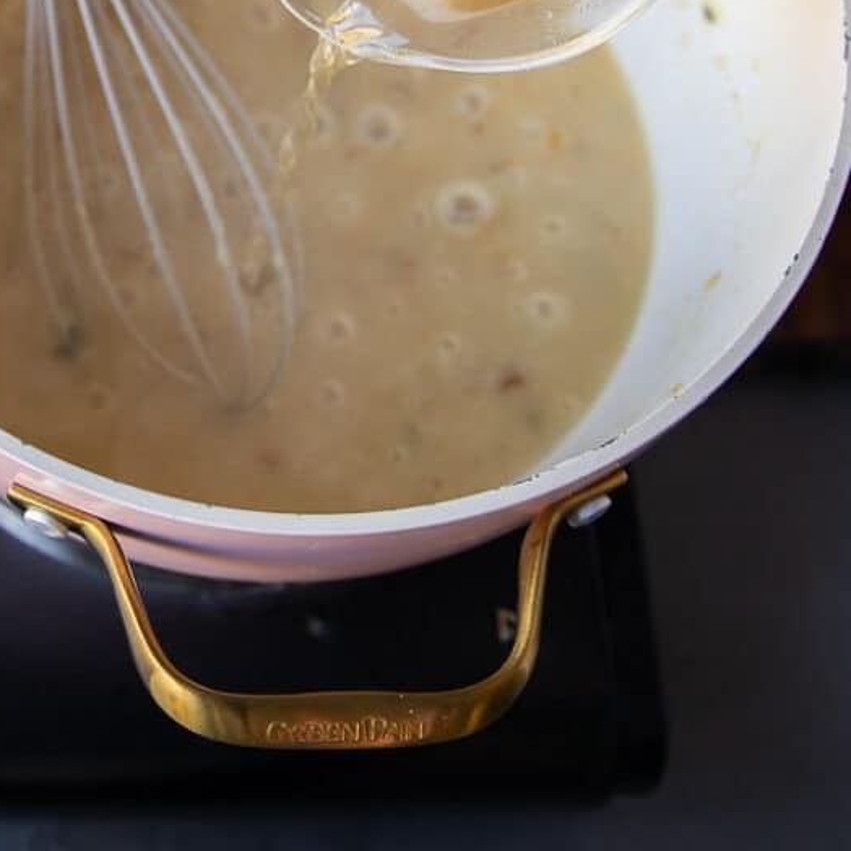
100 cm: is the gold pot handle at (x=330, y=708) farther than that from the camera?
no
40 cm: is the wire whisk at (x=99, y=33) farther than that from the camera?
yes
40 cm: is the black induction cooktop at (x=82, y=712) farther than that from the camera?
yes
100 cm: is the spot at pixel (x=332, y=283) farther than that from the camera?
no
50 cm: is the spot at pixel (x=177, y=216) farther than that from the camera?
yes
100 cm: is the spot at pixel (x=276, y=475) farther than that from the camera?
no
